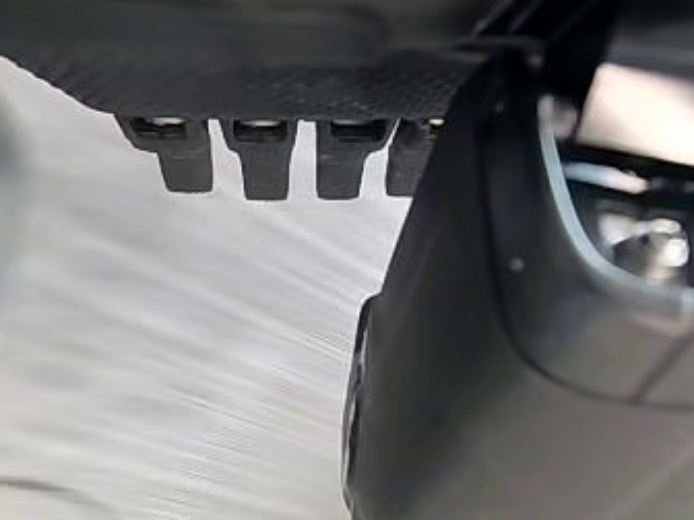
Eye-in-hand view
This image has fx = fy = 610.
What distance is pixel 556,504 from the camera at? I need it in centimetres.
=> Looks like 6.9 cm.
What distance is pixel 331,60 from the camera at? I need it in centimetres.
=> Looks like 6.5 cm.
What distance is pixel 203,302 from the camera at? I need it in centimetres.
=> Looks like 73.0 cm.
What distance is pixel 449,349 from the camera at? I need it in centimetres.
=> Looks like 6.2 cm.
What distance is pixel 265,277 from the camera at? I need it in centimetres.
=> Looks like 77.2 cm.
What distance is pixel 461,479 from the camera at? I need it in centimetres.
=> Looks like 7.0 cm.
